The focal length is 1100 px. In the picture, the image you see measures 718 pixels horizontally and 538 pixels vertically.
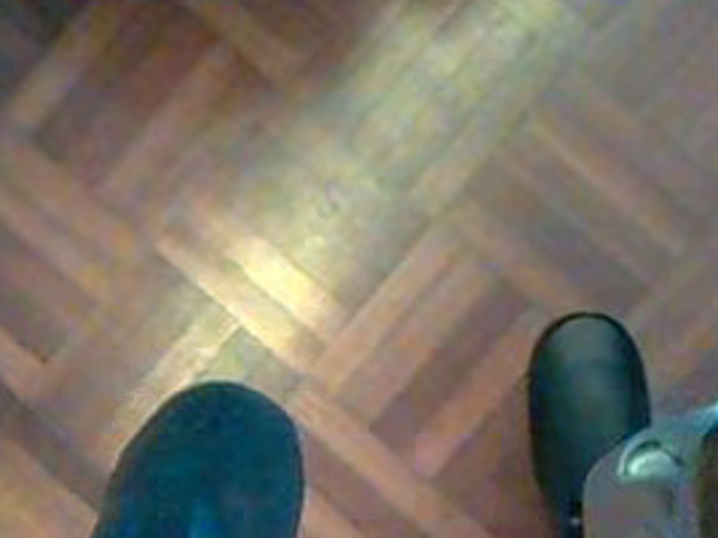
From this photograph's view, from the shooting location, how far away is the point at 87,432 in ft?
2.199

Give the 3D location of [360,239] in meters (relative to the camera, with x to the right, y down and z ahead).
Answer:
(0.000, -0.017, 0.662)

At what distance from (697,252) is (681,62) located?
0.114 meters

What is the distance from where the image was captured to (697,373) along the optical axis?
636mm

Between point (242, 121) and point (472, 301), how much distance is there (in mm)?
177

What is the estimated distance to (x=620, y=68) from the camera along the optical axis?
657 millimetres

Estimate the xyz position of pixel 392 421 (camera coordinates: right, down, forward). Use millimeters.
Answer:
(19, 93, 652)

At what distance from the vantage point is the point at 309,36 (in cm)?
67.5

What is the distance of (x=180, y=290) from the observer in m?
0.671

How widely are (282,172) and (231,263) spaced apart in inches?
2.50

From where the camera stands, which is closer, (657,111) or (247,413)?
(247,413)

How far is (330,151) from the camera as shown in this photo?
0.668 meters

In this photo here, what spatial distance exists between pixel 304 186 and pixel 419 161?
7.1cm

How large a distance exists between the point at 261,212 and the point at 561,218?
182mm

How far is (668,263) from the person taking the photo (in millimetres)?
643

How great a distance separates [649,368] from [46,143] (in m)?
0.393

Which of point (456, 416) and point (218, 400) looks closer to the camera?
point (218, 400)

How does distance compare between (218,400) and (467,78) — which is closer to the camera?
(218,400)

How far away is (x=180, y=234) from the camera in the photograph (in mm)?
674

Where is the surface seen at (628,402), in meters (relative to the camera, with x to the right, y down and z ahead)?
(0.153, 0.077, 0.607)

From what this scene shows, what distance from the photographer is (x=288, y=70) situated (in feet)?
2.214
